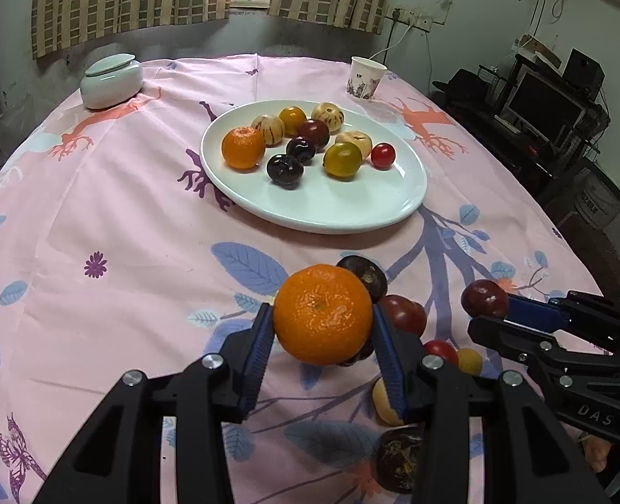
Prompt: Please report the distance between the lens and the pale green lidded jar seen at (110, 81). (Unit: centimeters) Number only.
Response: 33

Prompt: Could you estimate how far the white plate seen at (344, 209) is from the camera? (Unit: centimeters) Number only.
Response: 27

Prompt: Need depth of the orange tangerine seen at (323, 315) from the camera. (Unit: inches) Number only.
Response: 4

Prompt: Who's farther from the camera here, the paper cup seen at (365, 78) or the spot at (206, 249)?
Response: paper cup seen at (365, 78)

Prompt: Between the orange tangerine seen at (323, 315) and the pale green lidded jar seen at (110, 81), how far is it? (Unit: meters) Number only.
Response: 0.54

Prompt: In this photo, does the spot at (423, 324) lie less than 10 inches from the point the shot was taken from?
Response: yes

